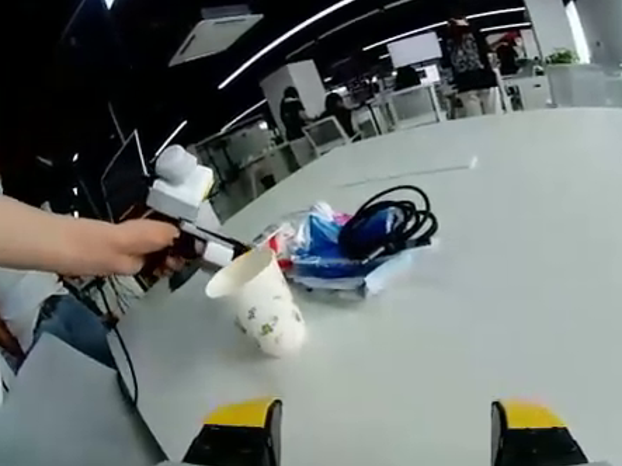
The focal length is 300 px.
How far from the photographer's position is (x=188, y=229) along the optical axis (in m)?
0.302

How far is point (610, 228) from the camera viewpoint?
17.5 cm

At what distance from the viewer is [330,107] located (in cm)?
325.3

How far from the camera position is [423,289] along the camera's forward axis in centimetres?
23.9

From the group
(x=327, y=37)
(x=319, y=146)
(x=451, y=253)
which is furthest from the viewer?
(x=327, y=37)

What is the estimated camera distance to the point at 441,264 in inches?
10.10

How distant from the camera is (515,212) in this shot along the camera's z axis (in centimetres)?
27.2

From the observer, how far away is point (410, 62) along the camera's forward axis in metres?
2.905

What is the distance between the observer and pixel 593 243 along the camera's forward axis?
173 mm

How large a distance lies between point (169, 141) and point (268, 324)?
5729mm

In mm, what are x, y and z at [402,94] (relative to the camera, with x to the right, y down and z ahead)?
(767, -1311, 2447)

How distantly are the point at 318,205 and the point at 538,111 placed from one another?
2.746 ft

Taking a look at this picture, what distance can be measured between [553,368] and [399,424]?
10.1cm

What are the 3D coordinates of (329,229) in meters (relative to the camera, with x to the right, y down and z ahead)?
(0.022, -0.004, 0.361)

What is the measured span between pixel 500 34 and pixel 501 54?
47.9cm

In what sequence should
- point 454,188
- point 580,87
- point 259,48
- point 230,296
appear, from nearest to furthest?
point 230,296
point 454,188
point 580,87
point 259,48

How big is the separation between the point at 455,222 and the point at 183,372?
36.6cm

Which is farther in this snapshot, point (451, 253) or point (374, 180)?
point (374, 180)

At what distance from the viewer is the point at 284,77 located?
5109 mm

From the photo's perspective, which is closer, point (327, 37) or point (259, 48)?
point (259, 48)

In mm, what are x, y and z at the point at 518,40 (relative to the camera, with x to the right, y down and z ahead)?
(3407, -3800, 3573)

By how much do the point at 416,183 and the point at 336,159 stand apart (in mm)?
597

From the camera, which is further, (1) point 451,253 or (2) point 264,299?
(1) point 451,253
